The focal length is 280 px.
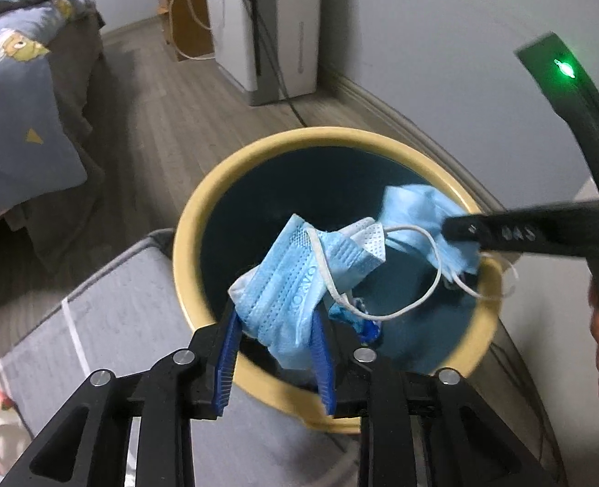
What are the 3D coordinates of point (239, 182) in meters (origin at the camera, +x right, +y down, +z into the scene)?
(-0.053, -0.055, 0.245)

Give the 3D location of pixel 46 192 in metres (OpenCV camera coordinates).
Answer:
(-0.439, -0.086, 0.339)

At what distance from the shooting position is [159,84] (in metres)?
0.90

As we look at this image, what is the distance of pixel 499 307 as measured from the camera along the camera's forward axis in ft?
0.56

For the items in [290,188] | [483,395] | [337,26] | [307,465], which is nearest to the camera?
[307,465]

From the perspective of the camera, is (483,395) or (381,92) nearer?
(483,395)

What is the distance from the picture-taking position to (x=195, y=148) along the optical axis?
2.153 ft

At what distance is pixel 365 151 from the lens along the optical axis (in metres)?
0.27

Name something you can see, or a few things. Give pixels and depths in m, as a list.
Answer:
- white appliance (277, 13): 0.560 m
- crumpled blue mask (291, 279): 0.119 m
- grey checked cushion (103, 344): 0.173 m

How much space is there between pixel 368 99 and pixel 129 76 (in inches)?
43.04

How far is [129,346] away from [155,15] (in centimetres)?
308.8

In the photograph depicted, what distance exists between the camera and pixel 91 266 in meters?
0.46

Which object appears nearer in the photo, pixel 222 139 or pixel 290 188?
pixel 290 188

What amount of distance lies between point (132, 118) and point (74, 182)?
1.695ft

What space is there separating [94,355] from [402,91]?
76.7cm

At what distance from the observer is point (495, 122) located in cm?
42.0

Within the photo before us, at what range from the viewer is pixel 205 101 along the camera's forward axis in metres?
0.80

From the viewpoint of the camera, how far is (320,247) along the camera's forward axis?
0.12m
